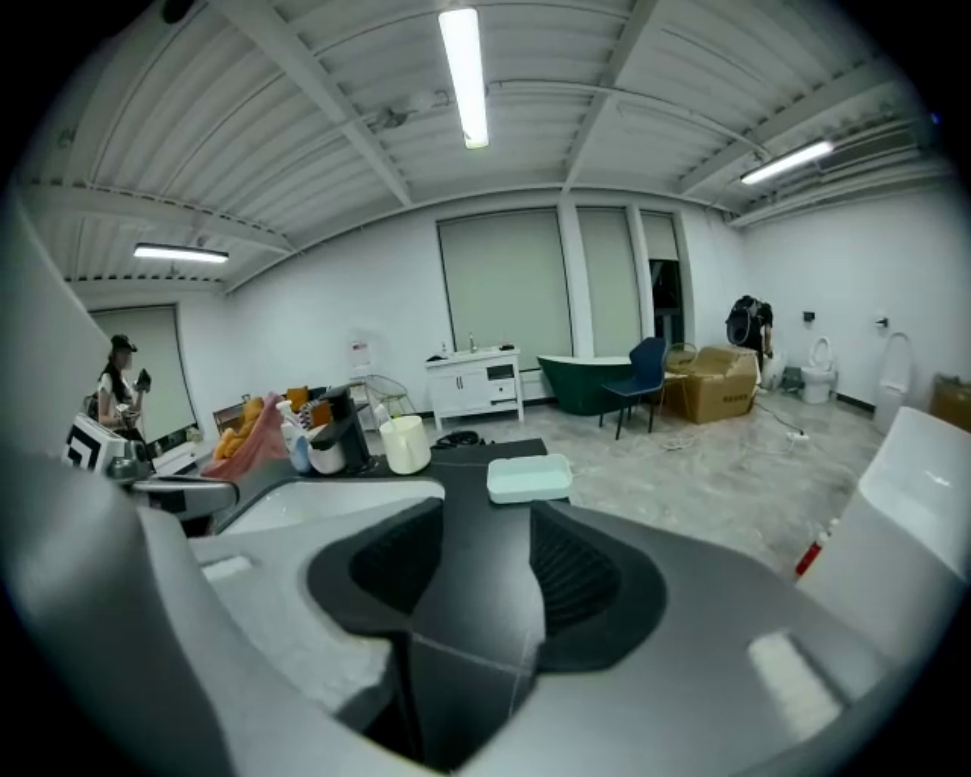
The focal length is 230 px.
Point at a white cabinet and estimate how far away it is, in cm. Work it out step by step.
Pixel: (478, 384)
Edges: (429, 391), (521, 381)
Size in the image = √((521 - 429)² + (391 - 381)²) = 93 px
Physical size ≈ 100.3 cm
Depth = focal length · physical size / size in the image = 230 · 100.3 / 93 = 248.1 cm
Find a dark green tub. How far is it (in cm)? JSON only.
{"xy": [584, 375], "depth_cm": 215.7}
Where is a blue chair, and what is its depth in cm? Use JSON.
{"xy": [639, 378], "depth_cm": 187.4}
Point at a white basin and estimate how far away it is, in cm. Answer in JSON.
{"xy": [328, 509], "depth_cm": 33.7}
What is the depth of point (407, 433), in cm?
38.7
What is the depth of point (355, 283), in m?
2.658
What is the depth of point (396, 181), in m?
1.765
